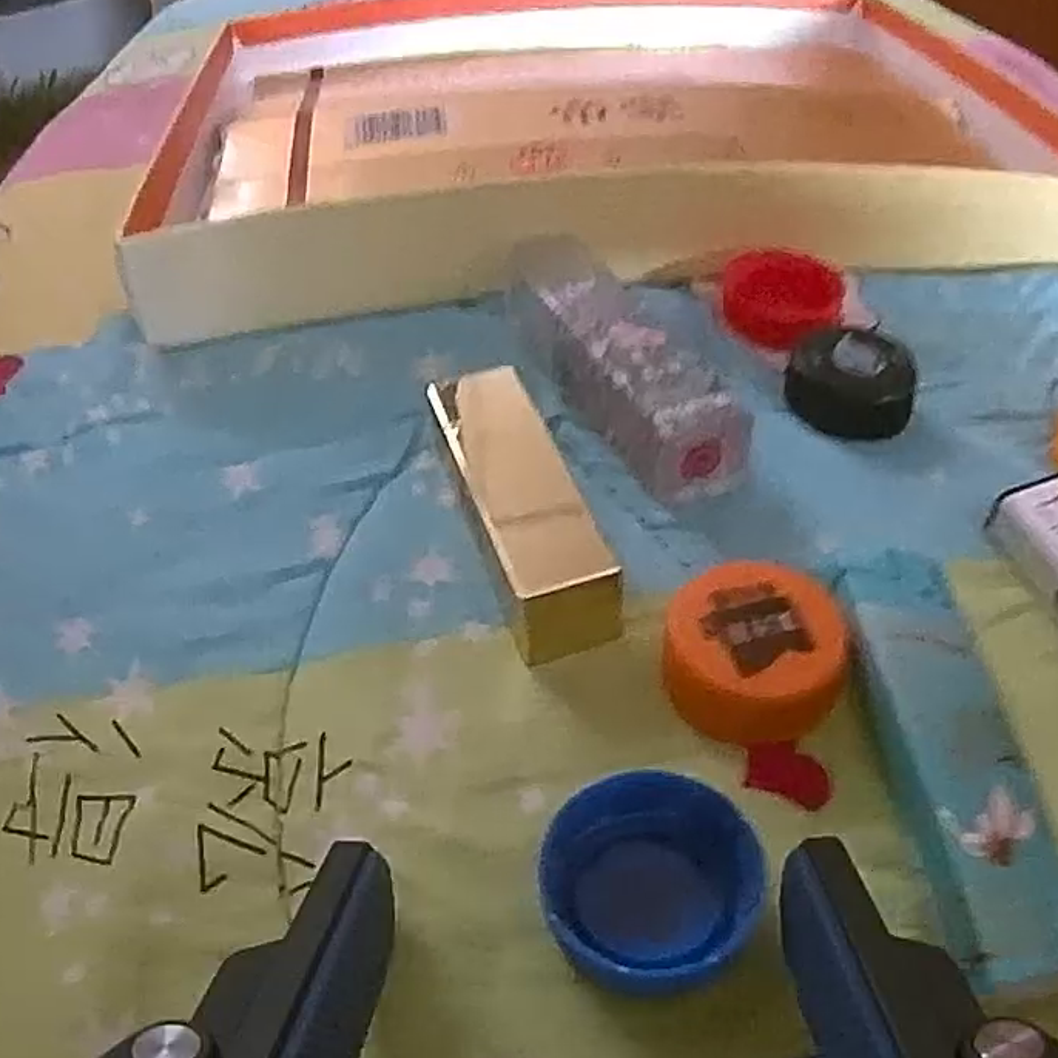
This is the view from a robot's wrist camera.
**Which has less clearance from the photo's top edge, the red cap seen at <781, 295> or the labelled orange cap seen at <754, 653>?**
The red cap.

**If the image is given a quarter turn clockwise, would the black cap seen at <852, 384> end up below or above the upturned blue cap seen at <653, 896>?**
Below.

